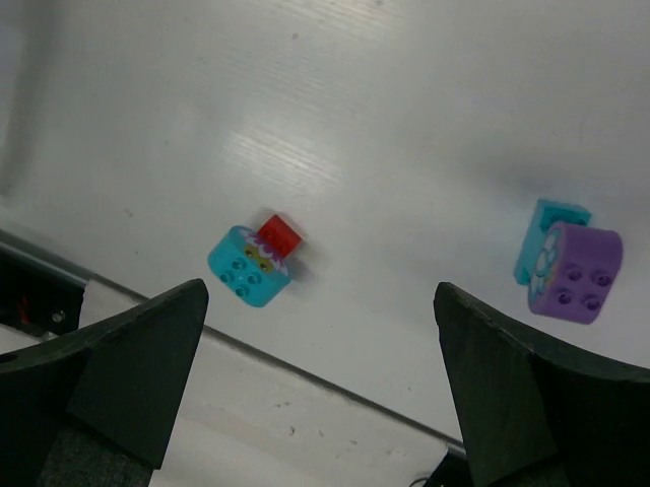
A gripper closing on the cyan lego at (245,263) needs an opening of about 6.0 cm.
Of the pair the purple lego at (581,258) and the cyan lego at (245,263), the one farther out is the cyan lego.
